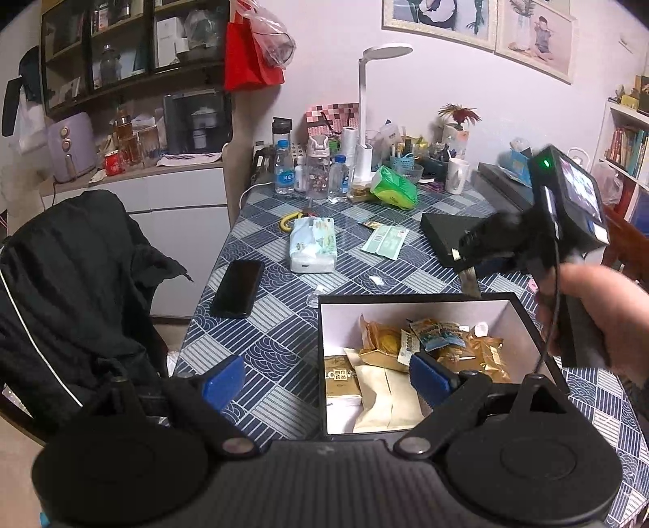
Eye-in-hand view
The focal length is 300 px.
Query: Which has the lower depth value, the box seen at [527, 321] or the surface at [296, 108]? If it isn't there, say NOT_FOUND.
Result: box seen at [527, 321]
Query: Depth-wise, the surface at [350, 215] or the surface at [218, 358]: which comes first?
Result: surface at [218, 358]
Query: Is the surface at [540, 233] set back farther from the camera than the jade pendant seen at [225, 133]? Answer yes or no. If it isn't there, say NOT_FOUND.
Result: NOT_FOUND
